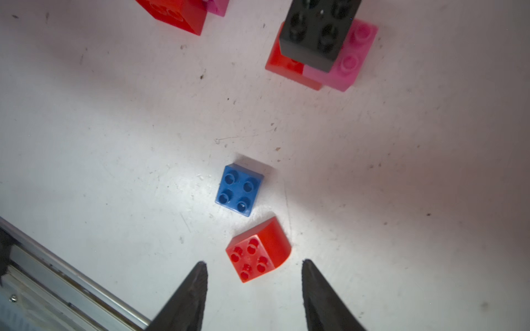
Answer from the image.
Against the loose red lego at (x=258, y=251), in depth from the camera, the black lego at (x=315, y=29) is closer.
In this shot, the vertical image direction of the black lego at (x=315, y=29) with respect to the loose red lego at (x=258, y=251) is up.
To avoid the blue lego at (x=240, y=188), the gripper should sidestep right.
To avoid the black lego at (x=315, y=29), the gripper should sidestep left.
The displacement taking the blue lego at (x=240, y=188) to the loose red lego at (x=258, y=251), expressed in the camera's left/right, up/down and forward/back, is 1.5 cm to the right, 5.0 cm down and 0.3 cm forward.
